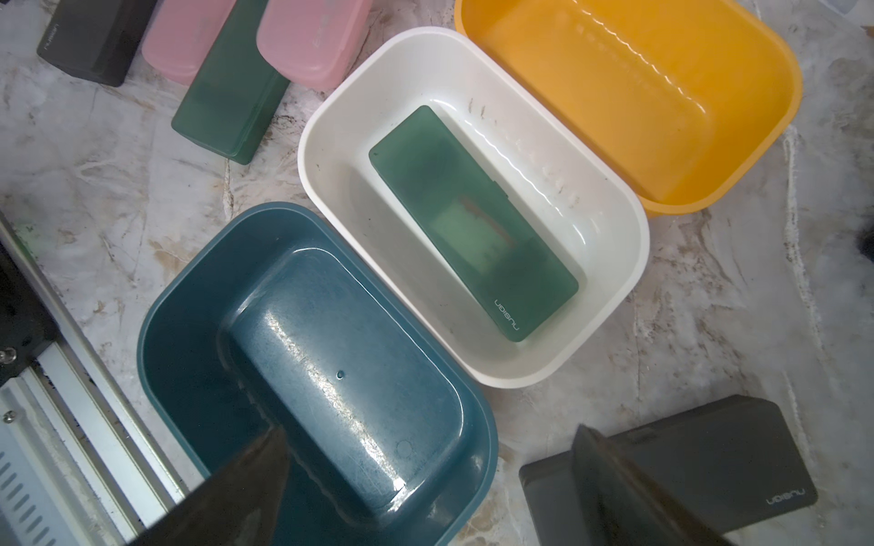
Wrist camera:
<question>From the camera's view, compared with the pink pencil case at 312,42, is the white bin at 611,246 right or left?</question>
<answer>right</answer>
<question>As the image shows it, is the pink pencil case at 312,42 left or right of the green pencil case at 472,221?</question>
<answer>left</answer>
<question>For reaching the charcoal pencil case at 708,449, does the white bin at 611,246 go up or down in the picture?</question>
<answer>down</answer>
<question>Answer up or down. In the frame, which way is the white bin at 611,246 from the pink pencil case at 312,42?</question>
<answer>down</answer>
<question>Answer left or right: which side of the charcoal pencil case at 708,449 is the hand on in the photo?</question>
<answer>left</answer>
